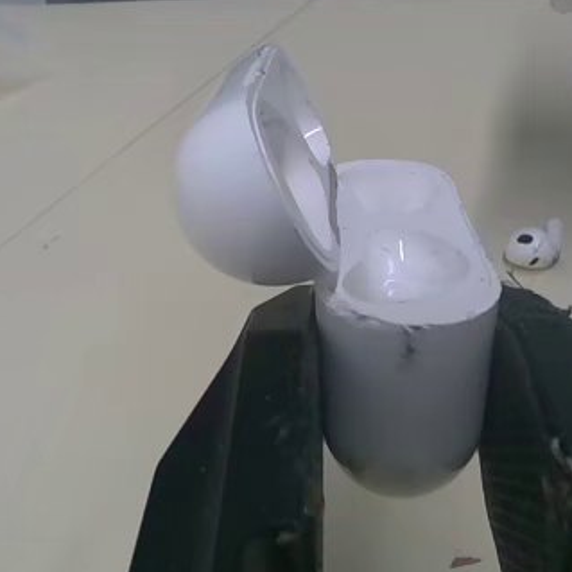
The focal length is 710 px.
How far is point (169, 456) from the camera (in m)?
0.066
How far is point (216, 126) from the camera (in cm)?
7.6
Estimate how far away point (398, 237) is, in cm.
8.2
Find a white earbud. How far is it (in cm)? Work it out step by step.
Location: (535, 248)
Edge pixels: (505, 258), (561, 239)
Span in pixels = √((561 − 505)² + (258 − 239)²) = 59 px
Physical span ≈ 2.3 cm
Distance from the camera = focal length × physical span ÷ span in pixels = 710 × 2.3 ÷ 59 = 27.7 cm
